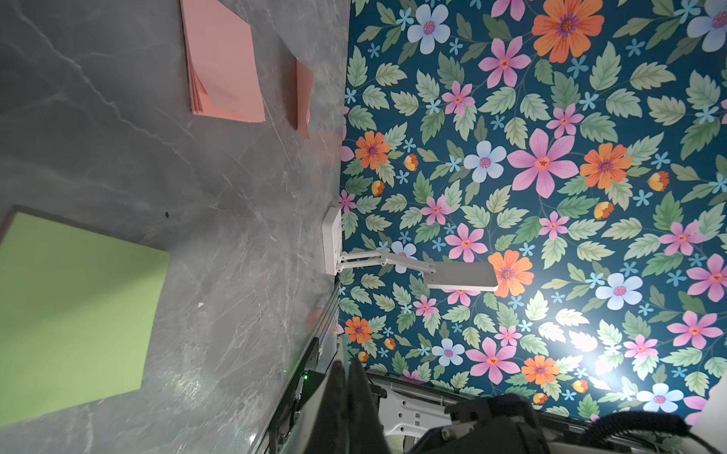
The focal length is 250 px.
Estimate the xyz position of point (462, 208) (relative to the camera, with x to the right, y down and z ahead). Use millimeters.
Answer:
(280, -49, 640)

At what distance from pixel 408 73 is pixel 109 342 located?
2.131ft

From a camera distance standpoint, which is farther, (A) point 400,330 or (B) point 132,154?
(A) point 400,330

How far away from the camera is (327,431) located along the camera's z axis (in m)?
0.062

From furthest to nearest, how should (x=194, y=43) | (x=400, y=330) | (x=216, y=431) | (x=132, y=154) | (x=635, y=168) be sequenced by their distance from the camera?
(x=400, y=330)
(x=635, y=168)
(x=216, y=431)
(x=194, y=43)
(x=132, y=154)

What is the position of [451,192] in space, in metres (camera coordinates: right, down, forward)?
(0.250, -0.086, 0.635)

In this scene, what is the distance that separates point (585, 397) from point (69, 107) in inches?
42.79

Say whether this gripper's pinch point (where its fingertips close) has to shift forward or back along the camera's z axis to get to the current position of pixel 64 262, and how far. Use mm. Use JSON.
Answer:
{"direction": "forward", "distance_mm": 23}

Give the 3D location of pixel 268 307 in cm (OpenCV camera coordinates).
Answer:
(-10.8, 9.5, 32.9)

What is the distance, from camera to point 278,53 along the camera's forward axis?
281 millimetres

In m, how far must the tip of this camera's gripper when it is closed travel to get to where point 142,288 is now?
0.141

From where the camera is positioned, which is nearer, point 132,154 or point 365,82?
point 132,154

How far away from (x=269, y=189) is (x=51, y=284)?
0.196 m

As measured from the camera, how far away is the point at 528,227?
61.6 centimetres

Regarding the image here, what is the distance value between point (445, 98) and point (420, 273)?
1.373 feet

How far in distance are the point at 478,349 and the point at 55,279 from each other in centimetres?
84.8

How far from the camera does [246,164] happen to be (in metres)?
0.247

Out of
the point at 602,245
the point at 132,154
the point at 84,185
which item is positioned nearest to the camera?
the point at 84,185

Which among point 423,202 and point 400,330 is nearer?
point 423,202

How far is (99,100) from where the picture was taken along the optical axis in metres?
0.124

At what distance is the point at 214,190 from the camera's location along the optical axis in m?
0.209

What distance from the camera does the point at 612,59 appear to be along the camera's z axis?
492 millimetres

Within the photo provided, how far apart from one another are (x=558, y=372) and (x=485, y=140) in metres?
0.630

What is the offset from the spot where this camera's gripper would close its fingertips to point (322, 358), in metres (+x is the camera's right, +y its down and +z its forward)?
(-0.072, 0.254, 0.540)

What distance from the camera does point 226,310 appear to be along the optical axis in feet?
0.798

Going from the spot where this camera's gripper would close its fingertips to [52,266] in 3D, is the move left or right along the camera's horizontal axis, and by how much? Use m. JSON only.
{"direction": "left", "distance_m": 0.135}

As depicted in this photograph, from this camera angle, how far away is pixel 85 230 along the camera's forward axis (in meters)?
0.124
